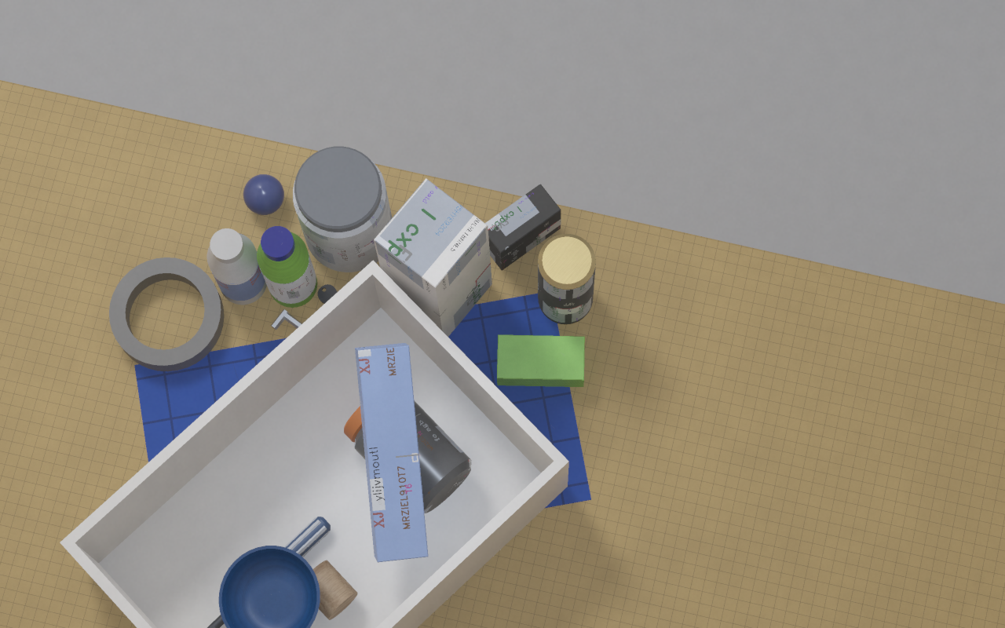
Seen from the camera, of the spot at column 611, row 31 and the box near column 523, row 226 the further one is the spot at column 611, row 31.
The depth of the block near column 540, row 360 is 7.3 ft.
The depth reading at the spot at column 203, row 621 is 7.2 ft.
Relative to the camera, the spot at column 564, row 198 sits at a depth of 10.5 ft.
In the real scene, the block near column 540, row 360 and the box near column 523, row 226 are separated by 0.4 ft, point to point.
